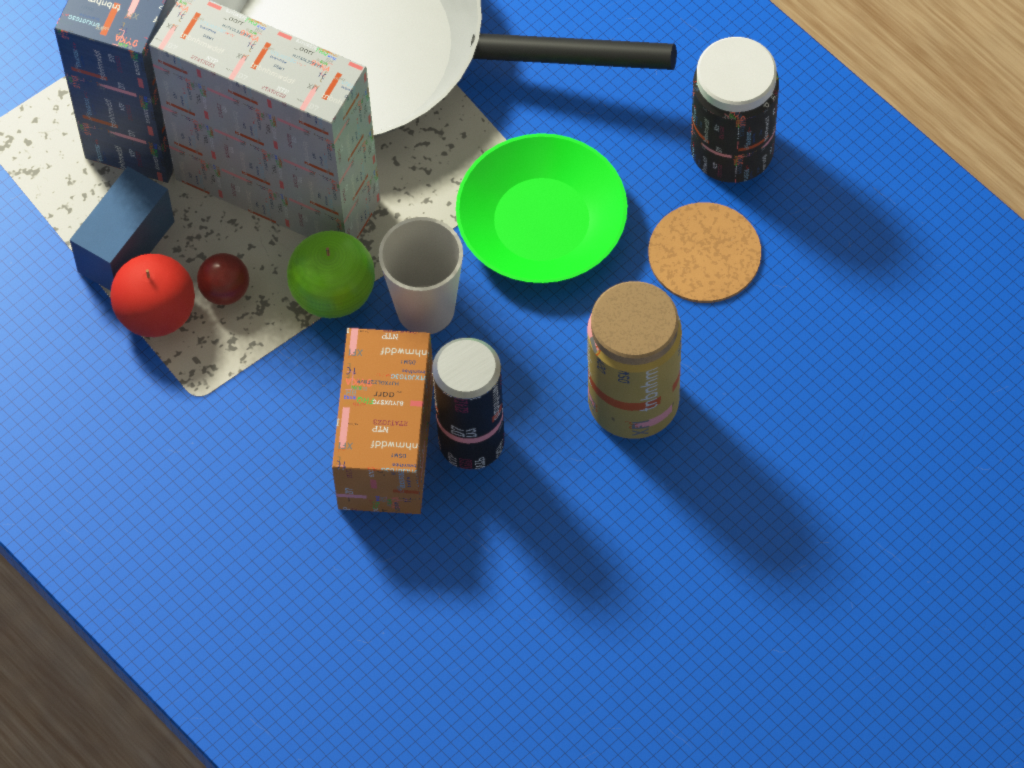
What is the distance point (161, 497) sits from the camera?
10.043ft

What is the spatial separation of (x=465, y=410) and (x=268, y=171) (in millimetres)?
281

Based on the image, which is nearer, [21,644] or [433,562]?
[433,562]

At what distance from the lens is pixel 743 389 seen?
309.4 cm

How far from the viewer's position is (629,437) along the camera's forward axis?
3.068 metres

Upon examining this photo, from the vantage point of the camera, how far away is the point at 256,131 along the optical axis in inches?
119.84

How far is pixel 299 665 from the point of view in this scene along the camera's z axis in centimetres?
299.2

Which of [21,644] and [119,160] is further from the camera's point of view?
[21,644]

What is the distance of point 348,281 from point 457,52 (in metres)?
0.258

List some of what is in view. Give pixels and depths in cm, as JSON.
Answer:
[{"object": "can", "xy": [469, 403], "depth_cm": 295.7}, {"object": "ball", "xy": [223, 279], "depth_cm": 310.4}]

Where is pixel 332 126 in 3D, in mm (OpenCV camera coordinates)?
(-139, -200, 2974)

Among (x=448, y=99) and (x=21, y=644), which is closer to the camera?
(x=448, y=99)

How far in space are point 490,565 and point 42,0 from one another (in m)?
0.659

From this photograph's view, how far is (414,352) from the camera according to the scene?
3029mm

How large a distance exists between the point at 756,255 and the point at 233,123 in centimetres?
44.5

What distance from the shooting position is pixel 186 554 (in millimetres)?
3038

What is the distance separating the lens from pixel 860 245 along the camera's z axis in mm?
3152

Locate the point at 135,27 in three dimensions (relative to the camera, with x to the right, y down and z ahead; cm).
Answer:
(-29.7, -28.2, 302.3)
